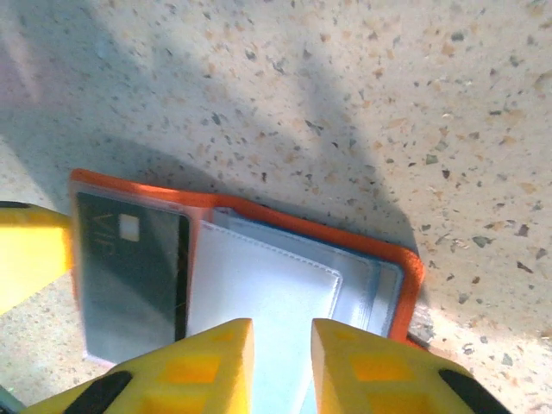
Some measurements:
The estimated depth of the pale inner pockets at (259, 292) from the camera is 12 centimeters.
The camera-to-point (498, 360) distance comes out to 10 centimeters.
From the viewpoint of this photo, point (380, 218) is 11 centimeters away.
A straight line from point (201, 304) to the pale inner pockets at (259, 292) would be 3 centimeters long.
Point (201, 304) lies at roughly 13 centimeters from the camera.
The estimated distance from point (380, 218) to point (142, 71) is 11 centimeters.
